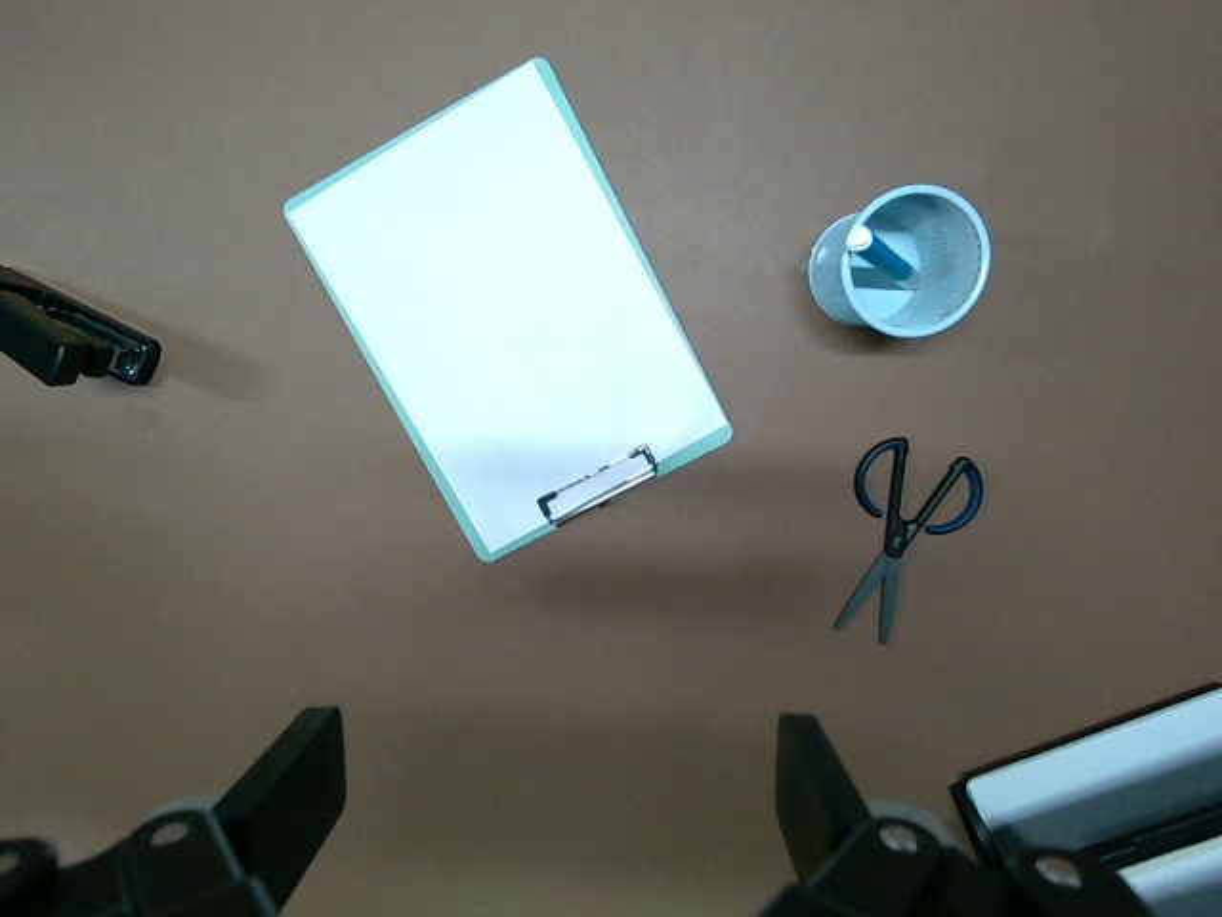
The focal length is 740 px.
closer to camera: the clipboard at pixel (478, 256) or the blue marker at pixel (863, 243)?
the blue marker

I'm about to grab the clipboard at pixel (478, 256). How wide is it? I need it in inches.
8.6 in

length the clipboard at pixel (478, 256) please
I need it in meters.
0.308 m

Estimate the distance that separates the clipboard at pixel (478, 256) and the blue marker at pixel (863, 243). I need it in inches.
10.8 in

